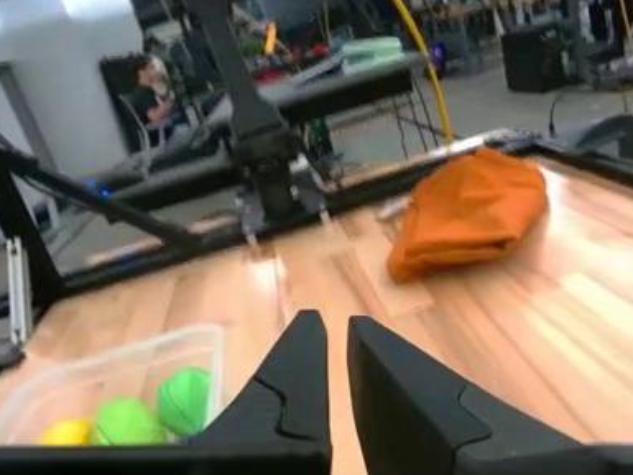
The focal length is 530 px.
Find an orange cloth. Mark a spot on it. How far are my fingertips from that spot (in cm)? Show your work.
Where the fingertips would meet: pixel (326, 336), depth: about 10.9 cm
Orange cloth: pixel (479, 202), depth: about 57.5 cm
Ahead = object depth - fingertip depth = 57.5 - 10.9 = 46.6 cm
Right of the fingertips: about 21.0 cm
Down from the fingertips: about -6.5 cm
Straight-line distance = sqrt(ahead^2 + right^2 + down^2) = sqrt(46.6^2 + 21.0^2 + (-6.5)^2) = 51.5 cm
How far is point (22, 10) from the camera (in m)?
4.611
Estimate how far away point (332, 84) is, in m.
1.018
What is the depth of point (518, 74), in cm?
457.4
